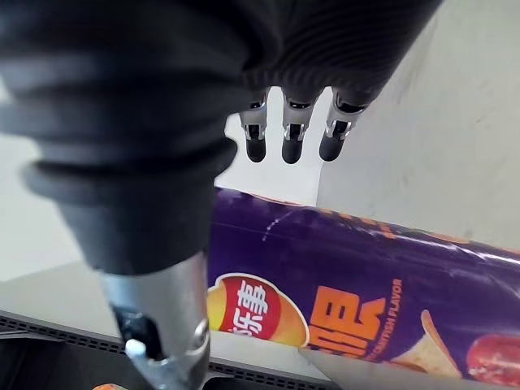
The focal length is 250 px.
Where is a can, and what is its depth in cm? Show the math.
Position in the image: (366, 285)
Edges: (354, 357), (381, 222)
Span in the image = sqrt((381 - 354)^2 + (357 - 222)^2) = 138 px
Actual span ≈ 6.4 cm
Distance = focal length * actual span / span in the image = 250 * 6.4 / 138 = 11.6 cm
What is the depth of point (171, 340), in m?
0.070
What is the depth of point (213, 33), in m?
0.044
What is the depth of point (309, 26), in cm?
5.8
